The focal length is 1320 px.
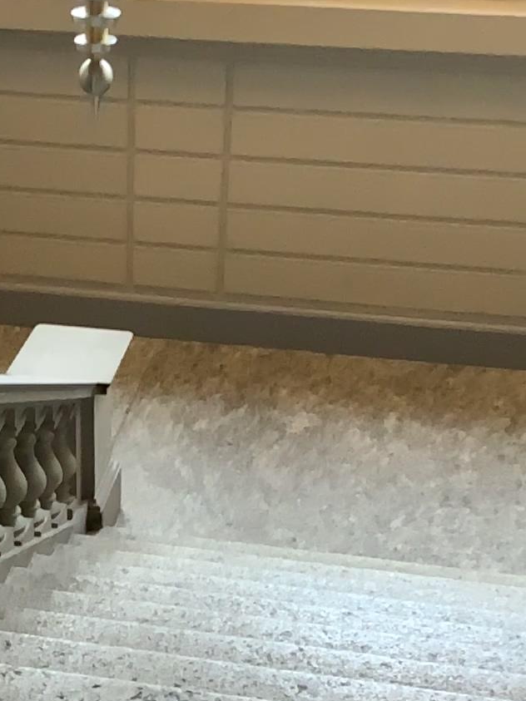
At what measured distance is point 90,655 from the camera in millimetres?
3743

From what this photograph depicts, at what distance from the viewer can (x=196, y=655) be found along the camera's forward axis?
3903 millimetres

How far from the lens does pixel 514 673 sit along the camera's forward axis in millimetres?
4020

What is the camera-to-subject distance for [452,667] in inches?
160
